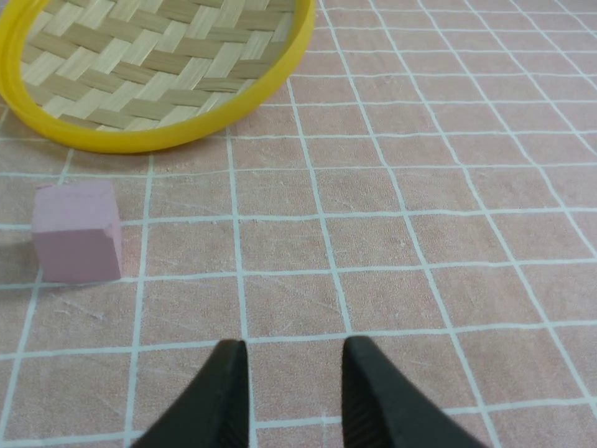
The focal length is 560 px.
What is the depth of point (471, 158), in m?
0.353
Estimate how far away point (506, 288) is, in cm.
27.8
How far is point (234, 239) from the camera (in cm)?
29.5
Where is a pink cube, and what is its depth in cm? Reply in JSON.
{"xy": [76, 230], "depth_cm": 24.8}
